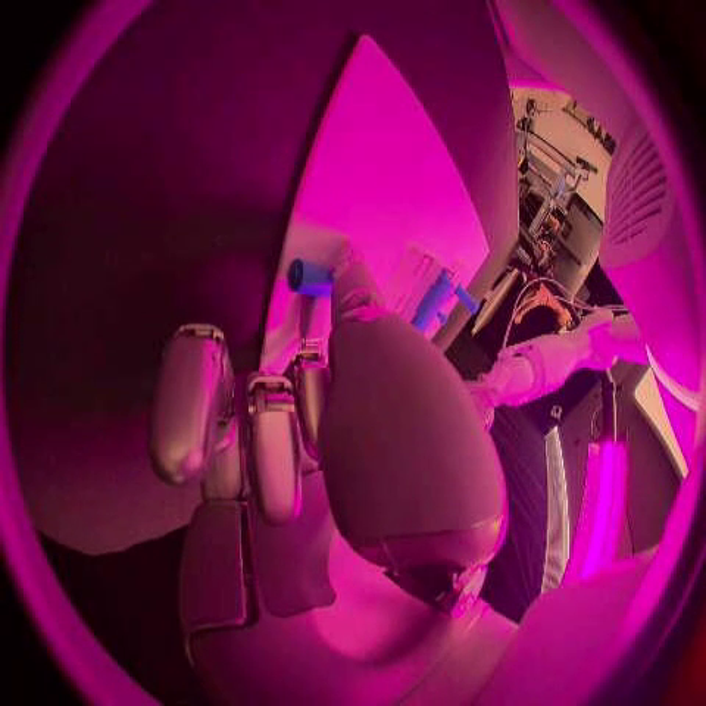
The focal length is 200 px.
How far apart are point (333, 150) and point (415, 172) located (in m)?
0.064

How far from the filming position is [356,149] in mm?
77

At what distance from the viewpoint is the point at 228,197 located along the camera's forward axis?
64 mm

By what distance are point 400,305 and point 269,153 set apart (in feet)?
0.502

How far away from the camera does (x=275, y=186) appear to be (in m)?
0.073

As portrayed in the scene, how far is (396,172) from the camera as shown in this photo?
0.098 metres

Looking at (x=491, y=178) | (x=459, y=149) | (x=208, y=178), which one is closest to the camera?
(x=208, y=178)

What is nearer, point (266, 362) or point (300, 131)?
point (300, 131)

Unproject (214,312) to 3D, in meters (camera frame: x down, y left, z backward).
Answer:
(-0.017, 0.074, -0.093)

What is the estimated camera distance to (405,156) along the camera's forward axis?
93mm

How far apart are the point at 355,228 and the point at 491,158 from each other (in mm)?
187

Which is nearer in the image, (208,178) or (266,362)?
(208,178)

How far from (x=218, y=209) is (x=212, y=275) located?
0.027 m

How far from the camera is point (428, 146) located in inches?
3.80

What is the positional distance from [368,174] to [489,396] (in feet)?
1.418

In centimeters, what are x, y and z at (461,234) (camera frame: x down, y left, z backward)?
(-11.1, -13.3, -19.8)

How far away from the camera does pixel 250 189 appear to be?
68 millimetres

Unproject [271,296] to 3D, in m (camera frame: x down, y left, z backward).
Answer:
(-0.025, 0.044, -0.105)

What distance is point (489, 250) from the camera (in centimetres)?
32.1

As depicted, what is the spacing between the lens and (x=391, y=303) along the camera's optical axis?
0.182 m

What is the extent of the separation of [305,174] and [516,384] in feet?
1.547

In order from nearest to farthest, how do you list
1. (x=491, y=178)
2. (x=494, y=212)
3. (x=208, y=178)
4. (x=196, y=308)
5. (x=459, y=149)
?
1. (x=208, y=178)
2. (x=196, y=308)
3. (x=459, y=149)
4. (x=491, y=178)
5. (x=494, y=212)

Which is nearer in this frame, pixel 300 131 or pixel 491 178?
pixel 300 131
